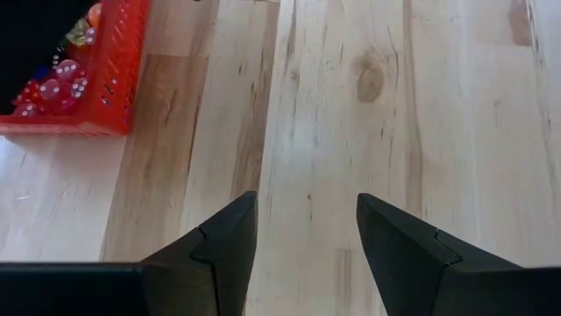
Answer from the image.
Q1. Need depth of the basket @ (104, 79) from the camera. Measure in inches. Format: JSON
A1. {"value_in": 6}

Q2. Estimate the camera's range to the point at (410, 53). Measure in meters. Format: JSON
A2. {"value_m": 0.19}

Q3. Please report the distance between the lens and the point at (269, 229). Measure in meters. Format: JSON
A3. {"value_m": 0.17}

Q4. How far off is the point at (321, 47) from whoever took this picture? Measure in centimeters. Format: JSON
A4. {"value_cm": 20}

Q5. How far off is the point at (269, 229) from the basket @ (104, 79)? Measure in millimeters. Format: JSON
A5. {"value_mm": 124}

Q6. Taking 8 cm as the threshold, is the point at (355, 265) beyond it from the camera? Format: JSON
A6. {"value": true}

